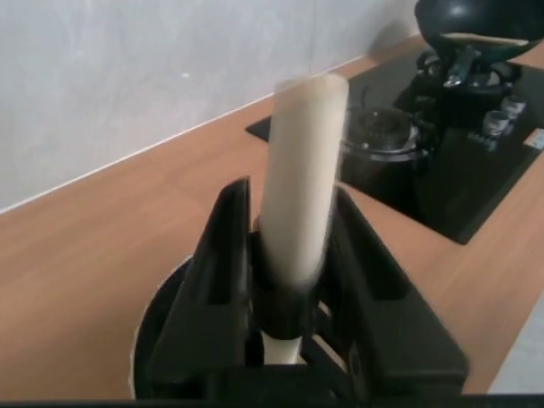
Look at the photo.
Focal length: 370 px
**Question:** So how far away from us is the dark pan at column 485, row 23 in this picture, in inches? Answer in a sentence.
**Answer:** The dark pan at column 485, row 23 appears at a camera distance of 36 inches.

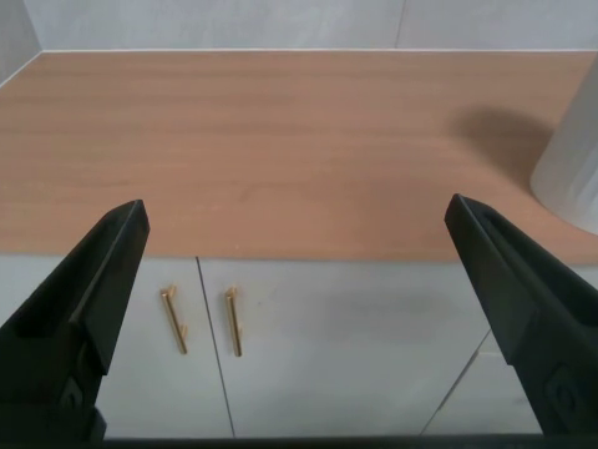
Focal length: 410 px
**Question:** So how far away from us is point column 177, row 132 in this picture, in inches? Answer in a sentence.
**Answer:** Point column 177, row 132 appears at a camera distance of 24 inches.

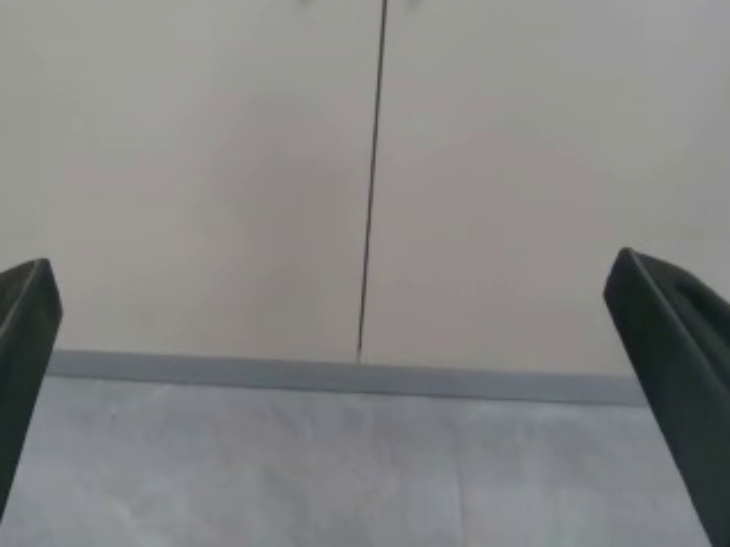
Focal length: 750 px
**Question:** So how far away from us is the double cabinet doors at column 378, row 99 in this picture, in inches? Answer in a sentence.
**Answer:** The double cabinet doors at column 378, row 99 appears at a camera distance of 25 inches.

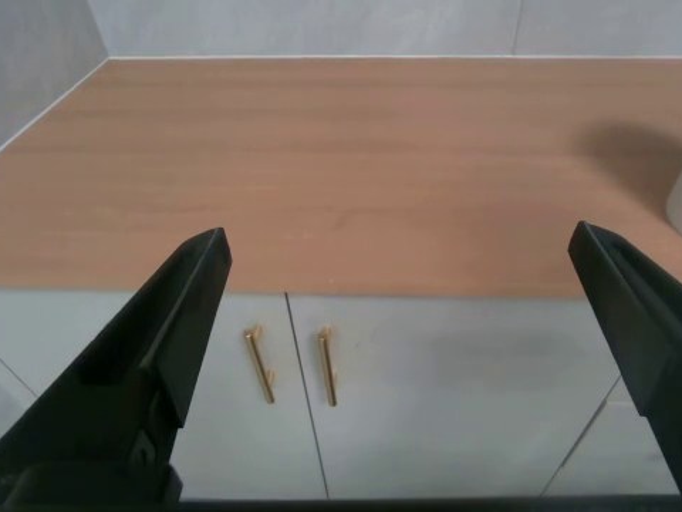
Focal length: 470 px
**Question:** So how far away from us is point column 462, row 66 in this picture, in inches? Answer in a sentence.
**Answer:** Point column 462, row 66 appears at a camera distance of 33 inches.

